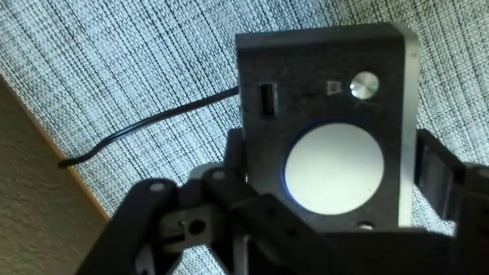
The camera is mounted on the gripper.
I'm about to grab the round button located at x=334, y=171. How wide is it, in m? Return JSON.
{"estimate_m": 0.039}
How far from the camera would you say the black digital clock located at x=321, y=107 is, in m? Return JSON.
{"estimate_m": 0.138}
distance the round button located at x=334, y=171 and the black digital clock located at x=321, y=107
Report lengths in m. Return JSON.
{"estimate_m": 0.026}
